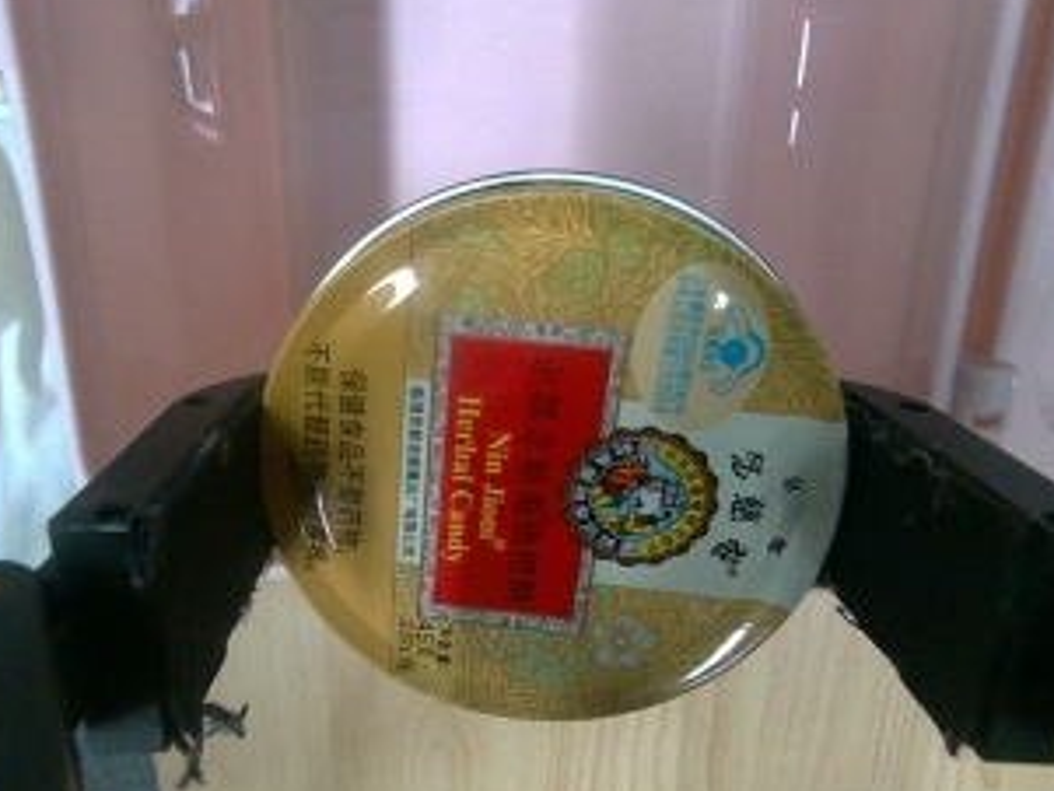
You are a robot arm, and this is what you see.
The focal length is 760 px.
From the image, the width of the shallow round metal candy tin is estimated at 0.066 m.
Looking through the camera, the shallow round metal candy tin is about 0.085 m away.
